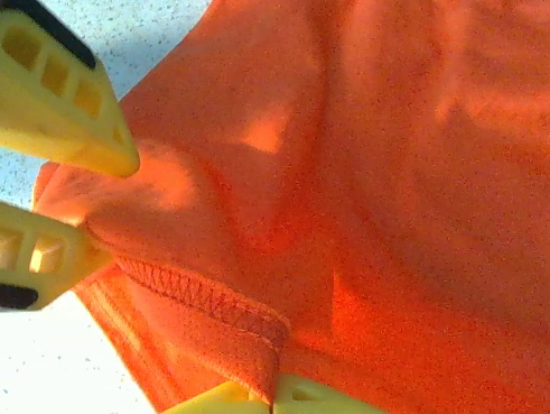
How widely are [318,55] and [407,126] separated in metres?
0.077

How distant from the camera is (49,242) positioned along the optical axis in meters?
0.121

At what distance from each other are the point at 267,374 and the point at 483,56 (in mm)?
297

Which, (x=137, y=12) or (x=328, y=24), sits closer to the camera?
(x=328, y=24)

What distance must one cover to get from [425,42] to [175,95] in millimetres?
180

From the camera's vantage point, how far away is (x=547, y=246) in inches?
10.04

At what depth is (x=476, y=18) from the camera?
1.032ft

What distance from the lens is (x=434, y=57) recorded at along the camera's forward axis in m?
0.313

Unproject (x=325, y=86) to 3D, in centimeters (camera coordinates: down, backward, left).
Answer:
(-8.1, -30.2, -3.4)

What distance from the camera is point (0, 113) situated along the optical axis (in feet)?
0.410

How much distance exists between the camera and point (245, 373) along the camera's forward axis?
0.079 m

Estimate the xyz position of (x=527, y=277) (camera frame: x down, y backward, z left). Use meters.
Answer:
(0.040, -0.247, -0.143)

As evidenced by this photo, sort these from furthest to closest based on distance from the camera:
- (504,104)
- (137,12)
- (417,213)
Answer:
(137,12) → (504,104) → (417,213)

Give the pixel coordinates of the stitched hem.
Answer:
(199, 297)

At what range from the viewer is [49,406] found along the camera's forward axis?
23.8cm

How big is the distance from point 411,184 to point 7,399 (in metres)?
0.271

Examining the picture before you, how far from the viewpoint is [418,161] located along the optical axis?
0.918 feet

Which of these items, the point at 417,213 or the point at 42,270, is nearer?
the point at 42,270
